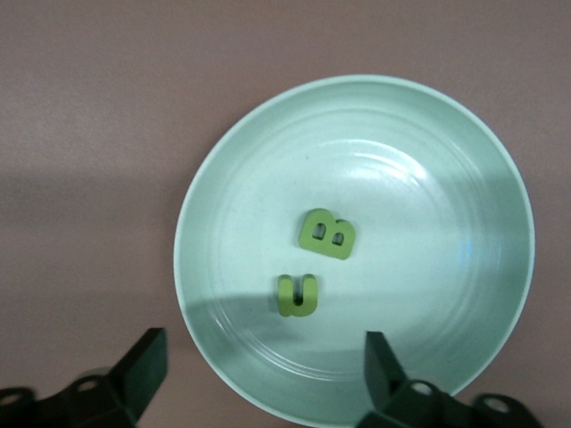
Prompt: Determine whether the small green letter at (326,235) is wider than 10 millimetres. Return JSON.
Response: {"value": true}

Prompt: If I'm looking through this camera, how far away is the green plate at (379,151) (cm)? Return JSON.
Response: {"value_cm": 19.8}

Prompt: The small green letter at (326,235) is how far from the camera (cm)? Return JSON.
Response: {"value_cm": 19.6}

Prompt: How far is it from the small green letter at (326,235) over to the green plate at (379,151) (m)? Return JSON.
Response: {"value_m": 0.057}

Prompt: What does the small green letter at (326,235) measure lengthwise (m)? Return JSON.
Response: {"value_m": 0.031}

